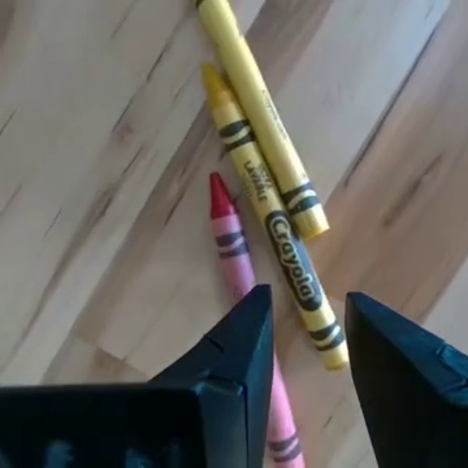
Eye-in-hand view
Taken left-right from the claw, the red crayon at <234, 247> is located 2.3 centimeters to the left.
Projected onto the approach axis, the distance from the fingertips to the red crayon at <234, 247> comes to 1.4 centimeters.
